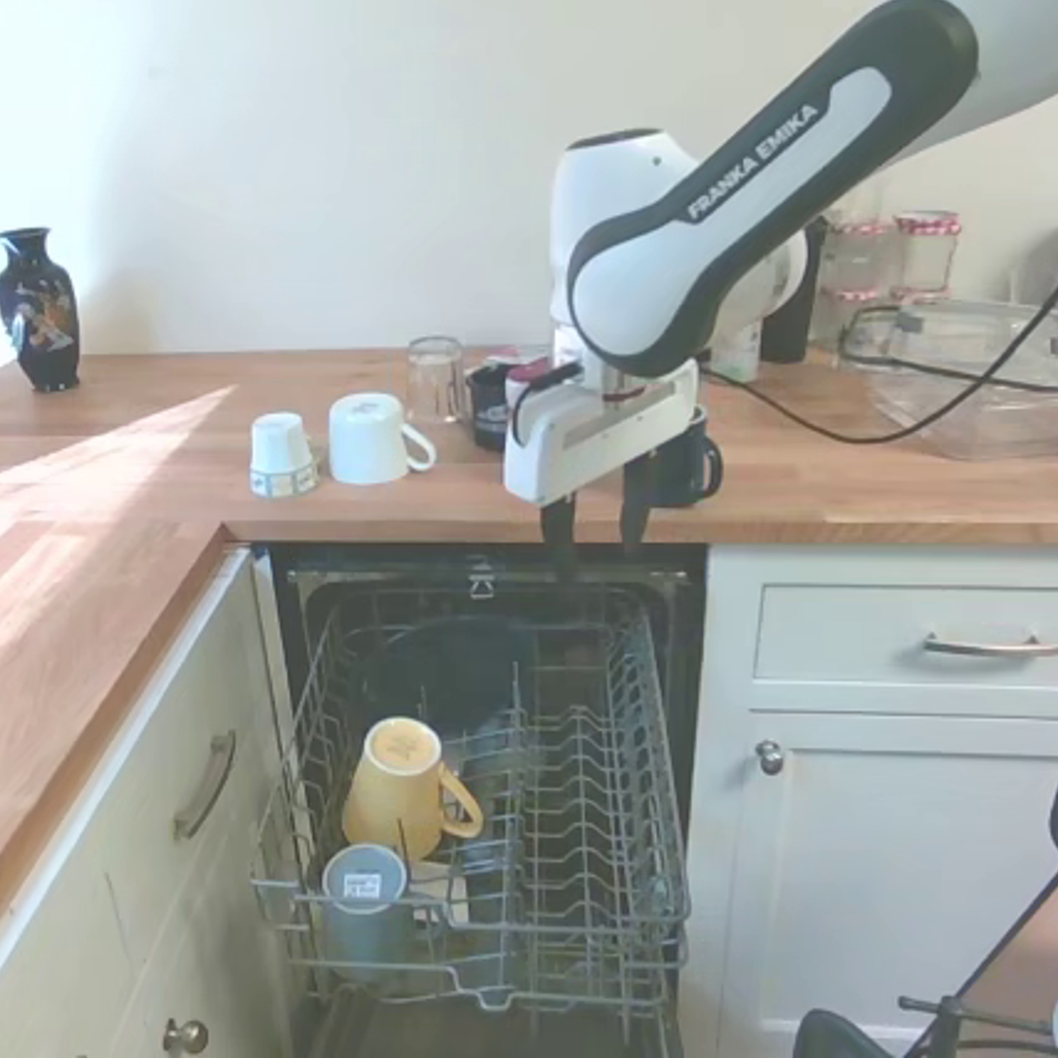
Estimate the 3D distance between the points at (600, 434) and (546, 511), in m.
0.076
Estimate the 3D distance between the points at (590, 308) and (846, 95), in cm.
17.6
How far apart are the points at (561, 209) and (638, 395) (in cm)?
15.5
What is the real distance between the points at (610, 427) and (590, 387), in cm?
4.8
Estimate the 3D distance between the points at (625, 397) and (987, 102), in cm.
31.5
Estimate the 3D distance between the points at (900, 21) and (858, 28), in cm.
2.1
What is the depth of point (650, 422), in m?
0.796
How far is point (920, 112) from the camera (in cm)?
47.2
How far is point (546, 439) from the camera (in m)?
0.716
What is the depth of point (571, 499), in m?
0.770
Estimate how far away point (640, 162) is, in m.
0.660
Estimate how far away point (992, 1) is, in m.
0.457
